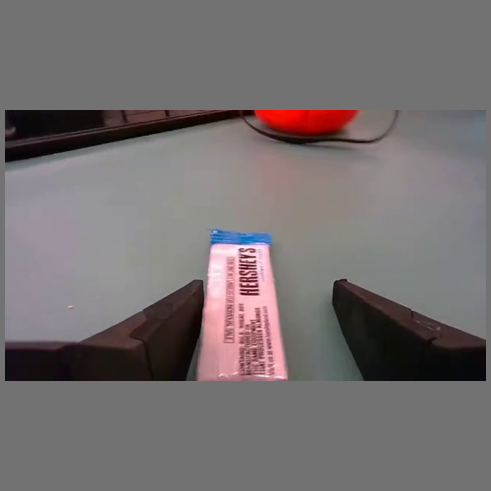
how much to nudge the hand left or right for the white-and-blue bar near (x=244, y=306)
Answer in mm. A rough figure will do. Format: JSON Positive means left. {"left_mm": 11}
